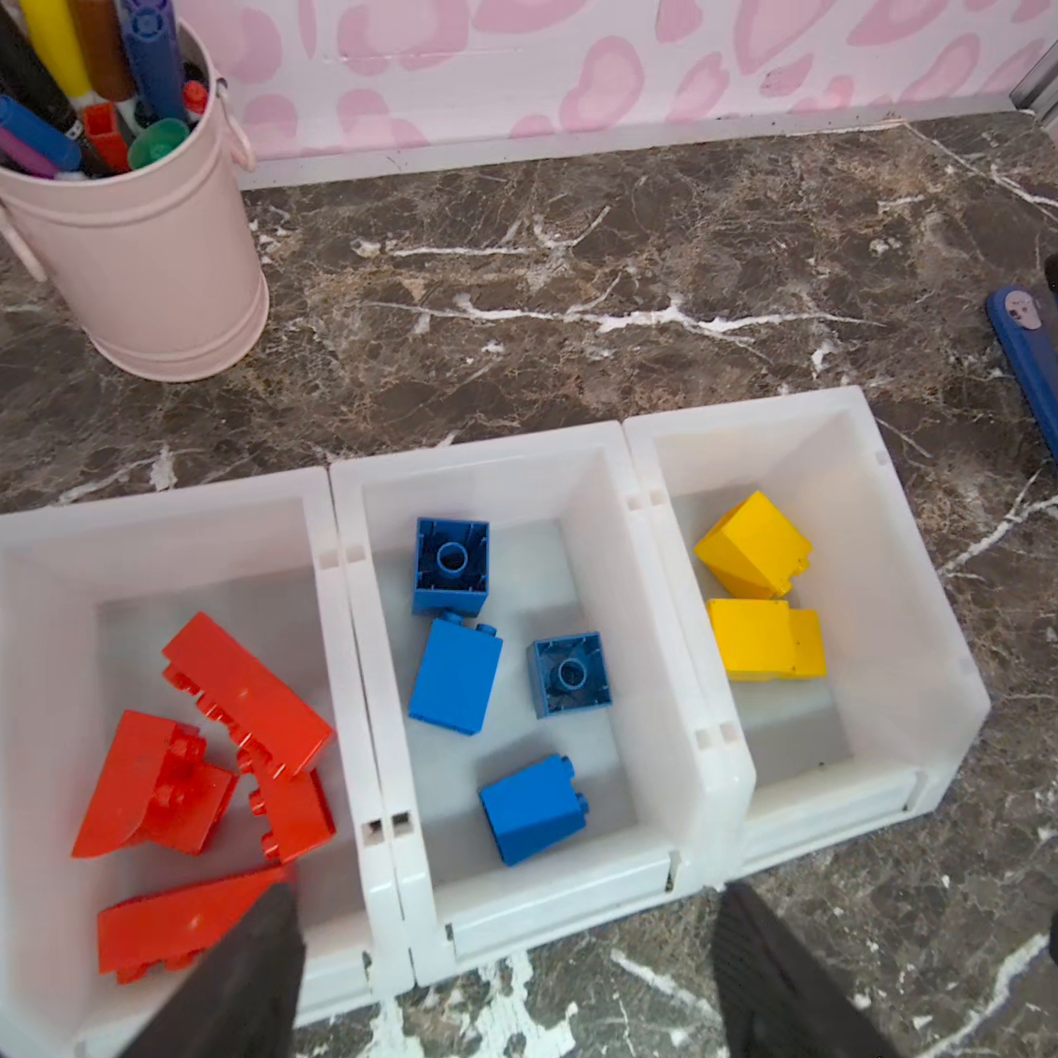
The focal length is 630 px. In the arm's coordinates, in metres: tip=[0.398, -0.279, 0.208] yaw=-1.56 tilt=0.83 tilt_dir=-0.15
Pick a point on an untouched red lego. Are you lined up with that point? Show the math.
Untouched red lego: pixel (163, 928)
Where the gripper would land if it went straight down: (437, 861)
Offset right in the picture ≈ -0.093 m
Offset up in the picture ≈ -0.022 m
Picture right, in the arm's axes = (cos(yaw), sin(yaw)) = (cos(-1.56), sin(-1.56)) = (0.011, -1.000)
Picture up, in the arm's axes = (-sin(yaw), cos(yaw)) = (1.000, 0.011)
Move = offset right × picture right + offset up × picture up = -0.093 × (0.011, -1.000) + (-0.022) × (1.000, 0.011) = (-0.023, 0.093) m
Target = tip + move = (0.398, -0.279) + (-0.023, 0.093) = (0.375, -0.186) m
Length of the move = √((-0.023)² + 0.093²) = 0.096 m
Lined up (within 0.02 m)? 0.096 ≥ 0.02, so no
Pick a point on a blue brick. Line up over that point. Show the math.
Blue brick: pixel (462, 660)
Where the gripper would land if it went straight down: (437, 861)
Offset right in the picture ≈ 0.012 m
Offset up in the picture ≈ 0.070 m
Picture right, in the arm's axes = (cos(yaw), sin(yaw)) = (cos(-1.56), sin(-1.56)) = (0.011, -1.000)
Picture up, in the arm's axes = (-sin(yaw), cos(yaw)) = (1.000, 0.011)
Move = offset right × picture right + offset up × picture up = 0.012 × (0.011, -1.000) + 0.070 × (1.000, 0.011) = (0.070, -0.011) m
Target = tip + move = (0.398, -0.279) + (0.070, -0.011) = (0.468, -0.290) m
Length of the move = √(0.070² + (-0.011)²) = 0.071 m
Already lined up (within 0.02 m)? 0.071 ≥ 0.02, so no
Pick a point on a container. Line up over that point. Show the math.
Container: pixel (137, 243)
Where the gripper would land if it went straight down: (437, 861)
Offset right in the picture ≈ -0.123 m
Offset up in the picture ≈ 0.209 m
Picture right, in the arm's axes = (cos(yaw), sin(yaw)) = (cos(-1.56), sin(-1.56)) = (0.011, -1.000)
Picture up, in the arm's axes = (-sin(yaw), cos(yaw)) = (1.000, 0.011)
Move = offset right × picture right + offset up × picture up = -0.123 × (0.011, -1.000) + 0.209 × (1.000, 0.011) = (0.208, 0.125) m
Target = tip + move = (0.398, -0.279) + (0.208, 0.125) = (0.606, -0.154) m
Length of the move = √(0.208² + 0.125²) = 0.243 m
Already lined up (within 0.02 m)? 0.243 ≥ 0.02, so no
